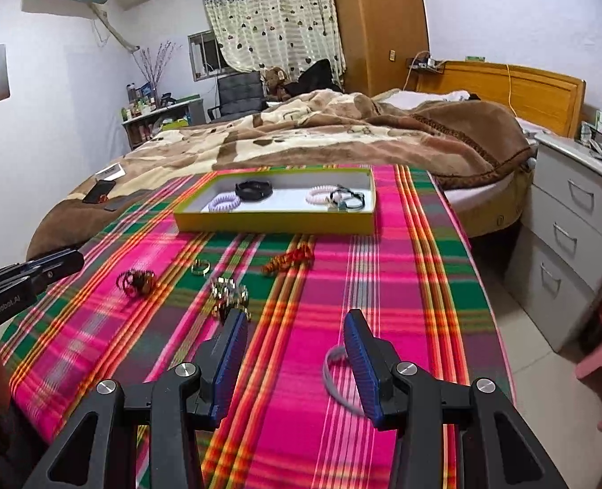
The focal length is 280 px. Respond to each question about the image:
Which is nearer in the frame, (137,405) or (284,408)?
(137,405)

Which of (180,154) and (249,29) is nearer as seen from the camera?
(180,154)

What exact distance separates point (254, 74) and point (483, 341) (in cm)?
280.1

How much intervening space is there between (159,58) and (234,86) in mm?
954

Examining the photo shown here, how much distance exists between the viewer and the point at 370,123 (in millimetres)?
1207

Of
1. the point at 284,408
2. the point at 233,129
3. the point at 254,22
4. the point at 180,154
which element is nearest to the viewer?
the point at 284,408

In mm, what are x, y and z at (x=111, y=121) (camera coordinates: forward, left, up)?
(1879, 1719, 1133)

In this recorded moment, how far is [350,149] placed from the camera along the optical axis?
82.5 centimetres

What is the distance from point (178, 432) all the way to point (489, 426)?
0.080 meters

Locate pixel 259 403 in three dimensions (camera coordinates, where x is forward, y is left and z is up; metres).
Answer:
(0.168, 0.028, -0.111)

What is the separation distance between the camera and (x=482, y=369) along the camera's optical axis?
0.161m

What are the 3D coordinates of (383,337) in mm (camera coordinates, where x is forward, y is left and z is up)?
(205, -67, -74)

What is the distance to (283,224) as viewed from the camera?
34.2cm

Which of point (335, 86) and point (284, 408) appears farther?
point (335, 86)

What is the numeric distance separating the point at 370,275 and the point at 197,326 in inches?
6.86

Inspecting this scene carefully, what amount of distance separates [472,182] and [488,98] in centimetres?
94.8

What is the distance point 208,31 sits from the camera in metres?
2.064

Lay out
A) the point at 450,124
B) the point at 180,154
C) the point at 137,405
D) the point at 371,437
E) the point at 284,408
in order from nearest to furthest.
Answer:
1. the point at 137,405
2. the point at 371,437
3. the point at 284,408
4. the point at 450,124
5. the point at 180,154

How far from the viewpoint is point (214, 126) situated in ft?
5.277

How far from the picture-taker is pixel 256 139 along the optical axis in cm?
102.4

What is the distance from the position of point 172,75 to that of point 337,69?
170.9 cm

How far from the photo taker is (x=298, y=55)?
2312 millimetres

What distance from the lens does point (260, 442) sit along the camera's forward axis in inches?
5.58
